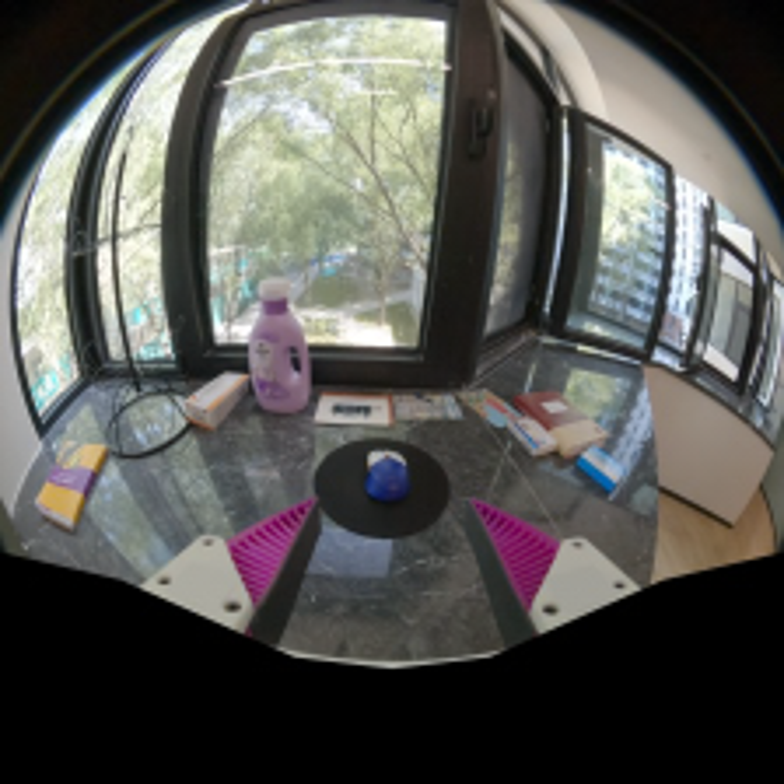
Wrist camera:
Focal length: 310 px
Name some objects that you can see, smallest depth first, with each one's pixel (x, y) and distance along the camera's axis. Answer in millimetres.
1. blue ball: [390, 481], 428 mm
2. black round mat: [337, 477], 480 mm
3. black cable: [138, 386], 487 mm
4. blue and white box: [593, 463], 499 mm
5. white and orange box: [215, 400], 543 mm
6. blue and white box: [530, 435], 579 mm
7. purple detergent bottle: [278, 386], 587 mm
8. white card: [334, 407], 650 mm

